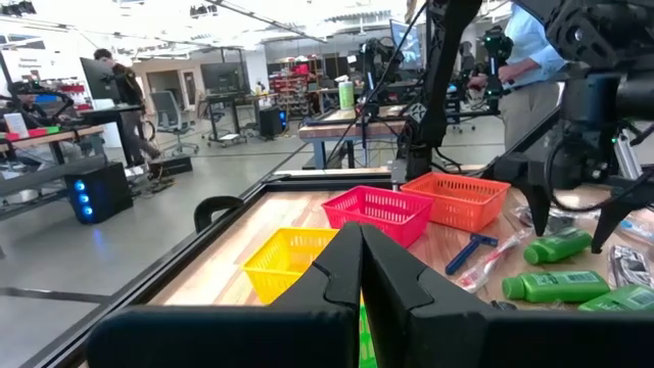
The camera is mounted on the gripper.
from the fingertips, is the yellow basket @ (280, 261) under 20 cm away
Answer: no
